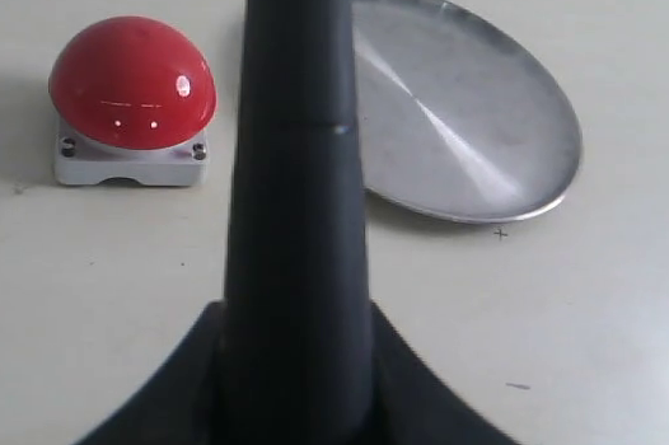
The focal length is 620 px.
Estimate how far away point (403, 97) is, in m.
0.488
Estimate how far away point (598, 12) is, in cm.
67.4
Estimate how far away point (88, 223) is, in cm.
34.3
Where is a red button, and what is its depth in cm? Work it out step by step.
Pixel: (130, 80)
Edges: (50, 83), (213, 83)
Apparent size = 213 - 50 = 163 px
Actual size ≈ 8.8 cm
Distance = focal length * actual size / apparent size = 620 * 8.8 / 163 = 33.5 cm
